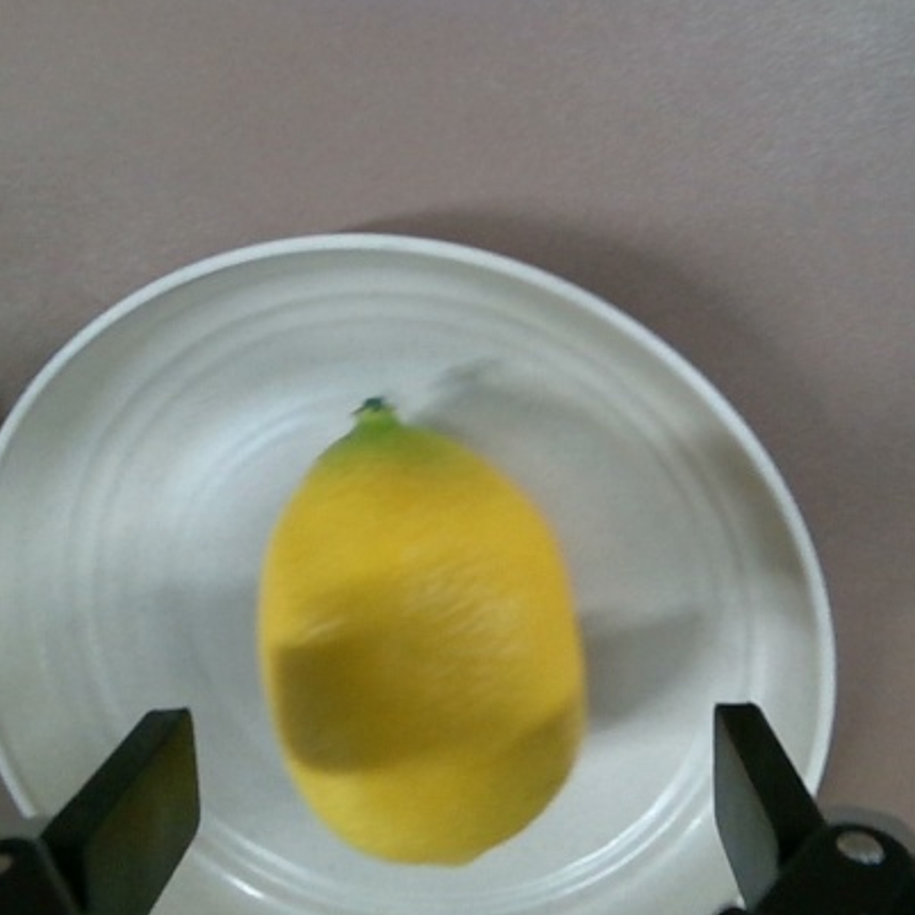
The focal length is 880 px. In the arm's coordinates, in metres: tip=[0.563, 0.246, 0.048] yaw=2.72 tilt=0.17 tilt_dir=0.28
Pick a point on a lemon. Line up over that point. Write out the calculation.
Lemon: pixel (419, 631)
Spot straight below the gripper: (456, 718)
Gap right in the picture ~ -0.005 m
Gap up in the picture ~ 0.020 m
Picture right, in the arm's axes = (cos(yaw), sin(yaw)) = (cos(2.72), sin(2.72)) = (-0.912, 0.409)
Picture up, in the arm's axes = (-sin(yaw), cos(yaw)) = (-0.409, -0.912)
Move = gap right * picture right + gap up * picture up = -0.005 * (-0.912, 0.409) + 0.020 * (-0.409, -0.912) = (-0.004, -0.020) m
Goal = tip + move = (0.563, 0.246) + (-0.004, -0.020) = (0.559, 0.226) m
Distance to move = sqrt((-0.004)**2 + (-0.020)**2) = 0.02040 m
Already lined up (within 0.02 m)? 0.02040 >= 0.02, so no
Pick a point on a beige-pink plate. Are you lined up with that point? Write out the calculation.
Beige-pink plate: pixel (693, 508)
Spot straight below the gripper: (456, 718)
Gap right in the picture ~ 0.046 m
Gap up in the picture ~ 0.024 m
Picture right, in the arm's axes = (cos(yaw), sin(yaw)) = (cos(2.72), sin(2.72)) = (-0.912, 0.409)
Picture up, in the arm's axes = (-sin(yaw), cos(yaw)) = (-0.409, -0.912)
Move = gap right * picture right + gap up * picture up = 0.046 * (-0.912, 0.409) + 0.024 * (-0.409, -0.912) = (-0.052, -0.003) m
Goal = tip + move = (0.563, 0.246) + (-0.052, -0.003) = (0.511, 0.243) m
Distance to move = sqrt((-0.052)**2 + (-0.003)**2) = 0.052 m
Lined up (within 0.02 m)? 0.052 >= 0.02, so no
